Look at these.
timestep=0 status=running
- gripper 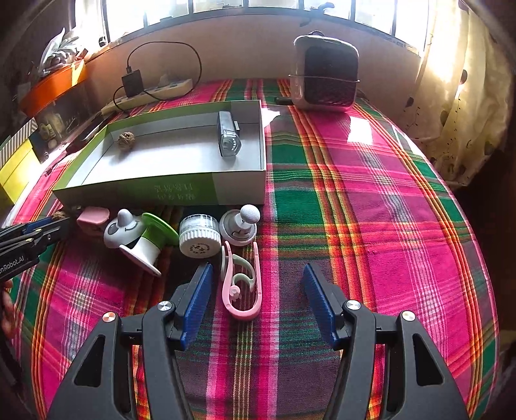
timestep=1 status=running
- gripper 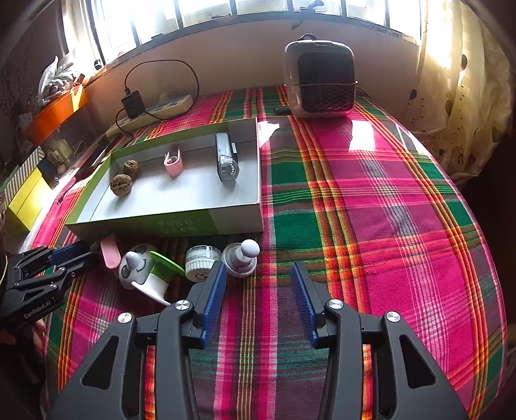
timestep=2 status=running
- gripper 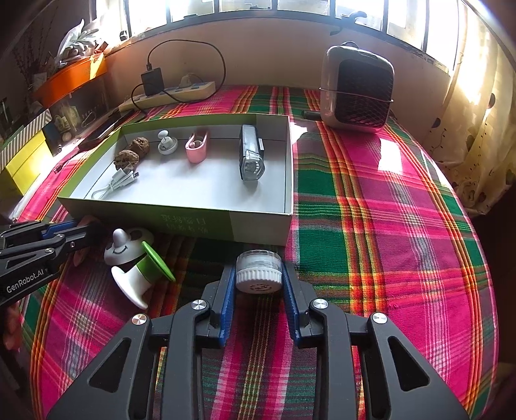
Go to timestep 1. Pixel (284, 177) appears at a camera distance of 205 mm.
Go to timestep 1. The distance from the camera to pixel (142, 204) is 207 mm.
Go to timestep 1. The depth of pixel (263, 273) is 142 mm.
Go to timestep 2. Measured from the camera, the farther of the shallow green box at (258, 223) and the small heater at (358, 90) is the small heater.
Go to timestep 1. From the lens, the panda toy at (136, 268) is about 132 mm away.
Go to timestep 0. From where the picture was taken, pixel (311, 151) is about 210 mm away.
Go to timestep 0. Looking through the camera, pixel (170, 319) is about 70 mm away.
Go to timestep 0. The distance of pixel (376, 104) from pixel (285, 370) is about 682 mm.
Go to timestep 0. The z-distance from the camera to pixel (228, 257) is 118 mm.
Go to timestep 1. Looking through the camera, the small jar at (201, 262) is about 126 mm away.
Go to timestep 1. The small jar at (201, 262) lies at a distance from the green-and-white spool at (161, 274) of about 34 mm.
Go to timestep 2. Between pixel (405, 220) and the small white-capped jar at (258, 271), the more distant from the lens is pixel (405, 220).
